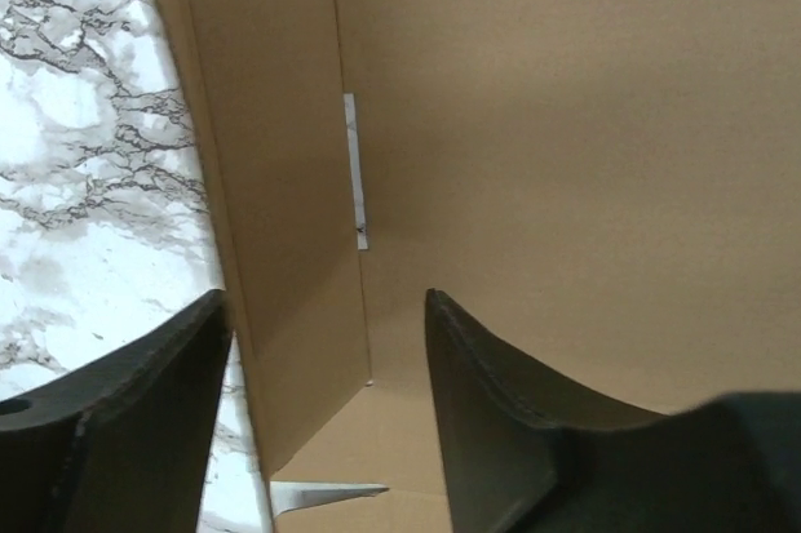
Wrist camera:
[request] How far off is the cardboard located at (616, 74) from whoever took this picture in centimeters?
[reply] 16.9 cm
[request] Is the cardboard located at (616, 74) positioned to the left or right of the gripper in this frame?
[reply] right
